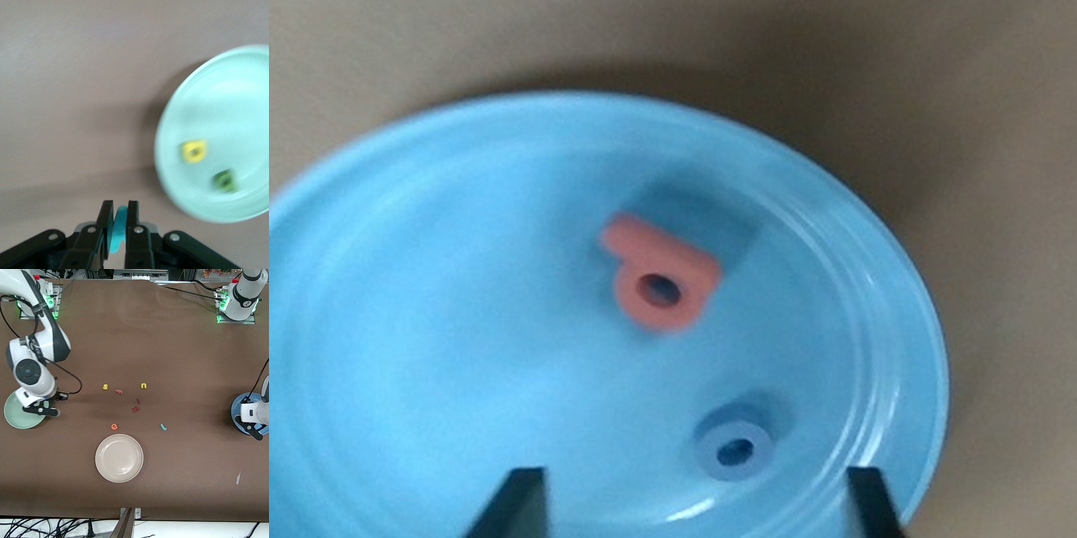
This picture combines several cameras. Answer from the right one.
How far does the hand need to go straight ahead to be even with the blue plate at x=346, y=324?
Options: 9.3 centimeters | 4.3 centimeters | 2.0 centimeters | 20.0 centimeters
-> 4.3 centimeters
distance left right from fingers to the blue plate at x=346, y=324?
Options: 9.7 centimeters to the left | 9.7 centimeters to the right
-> 9.7 centimeters to the left
